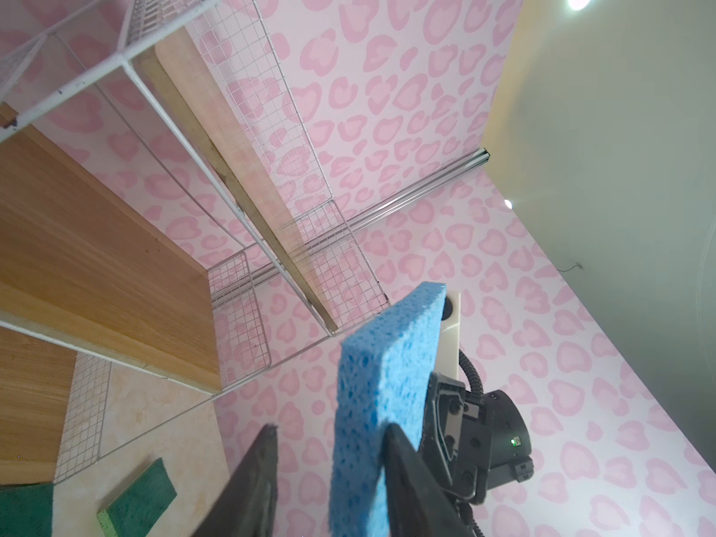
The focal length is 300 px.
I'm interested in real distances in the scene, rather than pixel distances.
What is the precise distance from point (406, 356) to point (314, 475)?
0.773m

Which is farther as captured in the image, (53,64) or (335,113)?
(335,113)

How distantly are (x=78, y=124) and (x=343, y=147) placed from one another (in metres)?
0.437

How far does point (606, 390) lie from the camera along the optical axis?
72.2cm

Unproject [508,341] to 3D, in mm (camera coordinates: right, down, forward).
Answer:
(360, 165, 770)

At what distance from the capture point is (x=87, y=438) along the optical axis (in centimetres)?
40.5

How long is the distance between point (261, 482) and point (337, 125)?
0.596 meters

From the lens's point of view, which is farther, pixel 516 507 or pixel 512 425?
pixel 516 507

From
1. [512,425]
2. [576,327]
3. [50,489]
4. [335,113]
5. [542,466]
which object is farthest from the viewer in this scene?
[576,327]

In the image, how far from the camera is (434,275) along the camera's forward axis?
83.4cm

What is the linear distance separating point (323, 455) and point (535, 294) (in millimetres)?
643

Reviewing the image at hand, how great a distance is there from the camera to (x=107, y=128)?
1.230 ft

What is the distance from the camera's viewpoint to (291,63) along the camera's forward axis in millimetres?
441

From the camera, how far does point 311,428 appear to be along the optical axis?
75.5 centimetres

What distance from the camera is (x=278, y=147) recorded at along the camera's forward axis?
0.550 meters

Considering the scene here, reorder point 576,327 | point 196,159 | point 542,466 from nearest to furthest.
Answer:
point 196,159
point 542,466
point 576,327

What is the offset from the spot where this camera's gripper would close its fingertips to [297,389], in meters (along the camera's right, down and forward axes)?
(-0.155, 0.251, 0.693)

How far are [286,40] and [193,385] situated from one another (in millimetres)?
440

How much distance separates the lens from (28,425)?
0.336m

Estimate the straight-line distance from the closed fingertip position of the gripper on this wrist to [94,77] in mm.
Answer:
163

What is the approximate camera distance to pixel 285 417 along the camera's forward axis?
2.520ft

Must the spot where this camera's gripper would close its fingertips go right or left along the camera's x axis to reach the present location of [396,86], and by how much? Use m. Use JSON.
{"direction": "right", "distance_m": 0.080}

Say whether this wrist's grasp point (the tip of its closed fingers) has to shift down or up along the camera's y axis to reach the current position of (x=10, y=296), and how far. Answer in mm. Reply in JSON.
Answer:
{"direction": "up", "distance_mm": 34}

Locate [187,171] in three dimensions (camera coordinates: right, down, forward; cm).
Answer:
(-29.6, -15.6, 49.0)

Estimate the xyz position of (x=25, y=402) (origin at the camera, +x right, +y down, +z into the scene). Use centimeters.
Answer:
(-42.7, 16.2, 34.2)

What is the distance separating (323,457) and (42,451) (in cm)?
54.7

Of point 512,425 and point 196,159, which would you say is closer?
point 196,159
